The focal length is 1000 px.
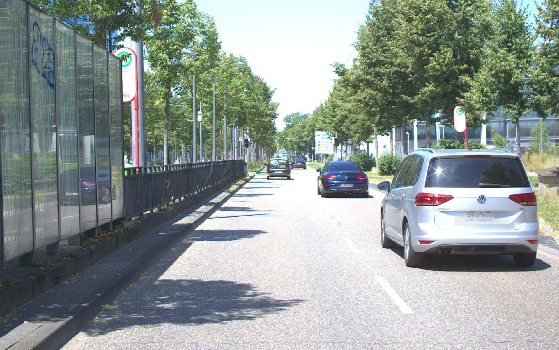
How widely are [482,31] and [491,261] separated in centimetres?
3492

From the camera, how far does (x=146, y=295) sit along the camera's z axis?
11.3 metres

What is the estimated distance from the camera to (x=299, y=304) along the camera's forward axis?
10.5 metres

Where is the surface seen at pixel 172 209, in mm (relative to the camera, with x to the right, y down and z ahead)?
(-2316, 833, 21888)

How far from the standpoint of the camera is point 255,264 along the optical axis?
14.6m

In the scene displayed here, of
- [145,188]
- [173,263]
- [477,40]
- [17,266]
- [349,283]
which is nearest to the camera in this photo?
[17,266]

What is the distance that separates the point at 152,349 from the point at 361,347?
171cm

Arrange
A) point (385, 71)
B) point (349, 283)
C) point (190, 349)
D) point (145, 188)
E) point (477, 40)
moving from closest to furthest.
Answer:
point (190, 349)
point (349, 283)
point (145, 188)
point (477, 40)
point (385, 71)

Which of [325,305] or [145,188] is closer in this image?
[325,305]

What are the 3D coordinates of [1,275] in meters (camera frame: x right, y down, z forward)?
(-2.44, 0.91, 8.80)

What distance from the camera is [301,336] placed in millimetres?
8765

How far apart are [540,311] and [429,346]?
91.6 inches

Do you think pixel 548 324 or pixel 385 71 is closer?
pixel 548 324

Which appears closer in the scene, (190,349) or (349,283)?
(190,349)

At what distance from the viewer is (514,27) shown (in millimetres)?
37552

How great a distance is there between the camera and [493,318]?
9796mm

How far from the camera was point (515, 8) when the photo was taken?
37.7m

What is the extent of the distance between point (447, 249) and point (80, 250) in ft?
15.1

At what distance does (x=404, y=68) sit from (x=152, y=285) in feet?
148

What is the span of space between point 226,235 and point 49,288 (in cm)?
996

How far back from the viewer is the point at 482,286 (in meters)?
12.1

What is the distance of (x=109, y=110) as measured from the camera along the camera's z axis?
14.5 meters

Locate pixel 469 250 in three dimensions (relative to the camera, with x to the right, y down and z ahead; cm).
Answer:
(239, 97, 1243)
